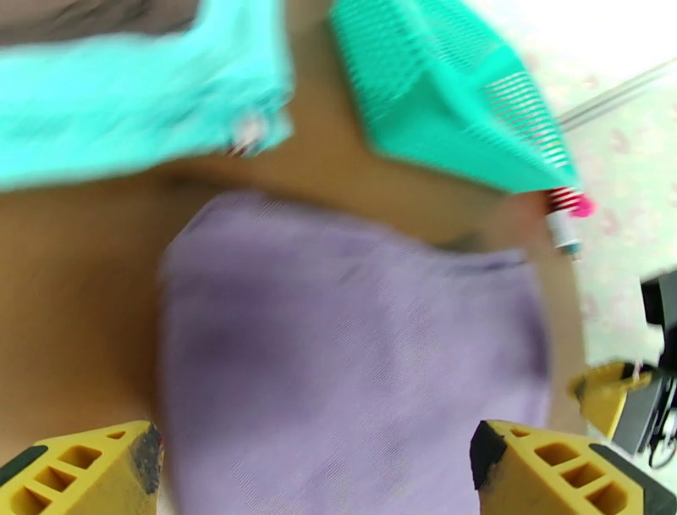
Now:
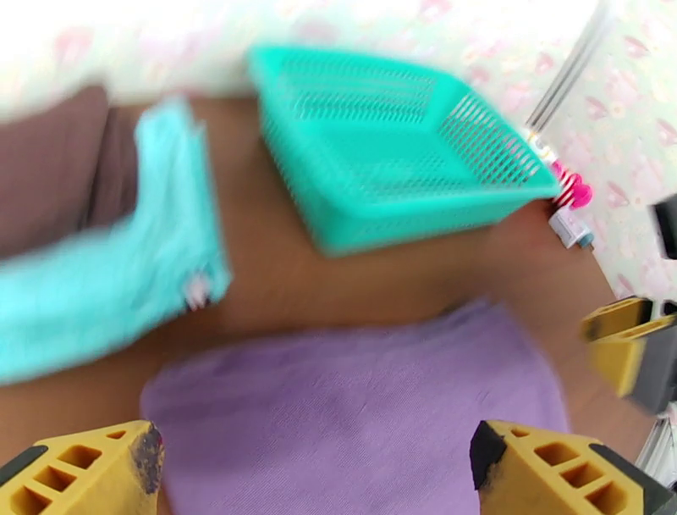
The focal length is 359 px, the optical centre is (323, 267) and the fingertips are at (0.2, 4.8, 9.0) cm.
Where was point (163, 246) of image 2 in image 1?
[224, 70]
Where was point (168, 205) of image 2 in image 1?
[240, 28]
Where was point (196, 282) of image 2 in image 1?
[252, 121]
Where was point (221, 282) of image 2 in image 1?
[279, 132]
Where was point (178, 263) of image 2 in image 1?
[238, 93]
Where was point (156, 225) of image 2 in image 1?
[219, 46]
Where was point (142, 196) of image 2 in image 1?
[205, 11]
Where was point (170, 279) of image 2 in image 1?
[222, 107]
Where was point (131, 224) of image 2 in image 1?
[185, 36]
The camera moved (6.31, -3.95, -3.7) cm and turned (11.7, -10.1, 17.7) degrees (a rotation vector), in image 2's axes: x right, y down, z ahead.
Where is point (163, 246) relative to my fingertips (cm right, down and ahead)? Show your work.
Same point in image 1: (224, 70)
Lens distortion: small
With the camera's turn undone = (224, 70) rotated by (-11.7, 10.1, -17.7) degrees = (256, 187)
Parallax in x = 256 - 163 = 93 px
Pixels from centre = 256 - 323 = -67 px
Depth = (focal length × move right - pixels from centre × move ahead) / parallax = (359 × 6.31 - (-67) × (-3.7)) / 93 = (2265.29 - 247.9) / 93 = 2017.39 / 93 = 21.7 cm
Right of the camera ≈ -10.5 cm
Down from the camera ≈ -1.4 cm
From the fingertips = (right, down, depth) - fingertips = (-10.5, -1.4, 21.7) - (0.2, 4.8, 9.0) = (-10.7, -6.2, 12.7) cm
If I closed now, would that point be between the fingertips? no
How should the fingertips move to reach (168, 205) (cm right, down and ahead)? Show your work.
Same point in image 1: (240, 28)
Lens distortion: too large to triangulate
Depth by eye ≈ 24.6 cm
Right of the camera ≈ -11.6 cm
Down from the camera ≈ -4.6 cm
From the fingertips = (right, down, depth) - fingertips = (-11.6, -4.6, 24.6) - (0.2, 4.8, 9.0) = (-11.8, -9.4, 15.6) cm
If I closed now, would that point be between the fingertips? no
